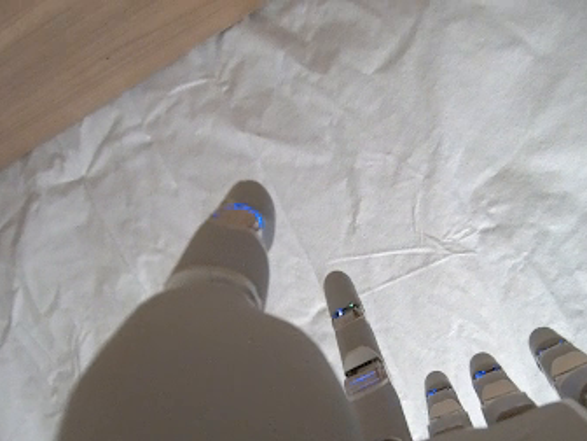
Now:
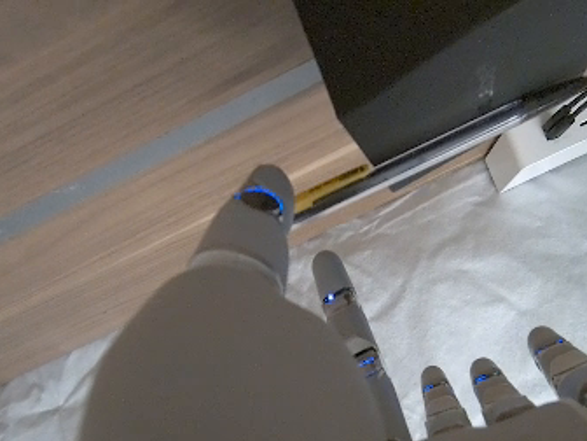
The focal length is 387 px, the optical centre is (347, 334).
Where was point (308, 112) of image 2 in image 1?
out of view
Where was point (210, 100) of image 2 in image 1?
out of view
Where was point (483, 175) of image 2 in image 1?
out of view
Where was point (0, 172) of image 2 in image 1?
out of view
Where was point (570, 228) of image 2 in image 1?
out of view
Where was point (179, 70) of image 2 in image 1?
out of view
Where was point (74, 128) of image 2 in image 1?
out of view
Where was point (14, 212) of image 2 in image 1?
out of view
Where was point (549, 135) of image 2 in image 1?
out of view
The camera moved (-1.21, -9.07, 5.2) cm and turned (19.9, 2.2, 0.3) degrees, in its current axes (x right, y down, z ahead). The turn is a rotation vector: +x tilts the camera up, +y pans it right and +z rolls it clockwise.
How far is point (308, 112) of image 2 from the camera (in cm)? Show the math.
Same point in image 1: out of view, so can't triangulate
Depth ≈ 23.4 cm
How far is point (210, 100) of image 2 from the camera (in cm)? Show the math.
Same point in image 1: out of view, so can't triangulate
Depth ≈ 19.1 cm
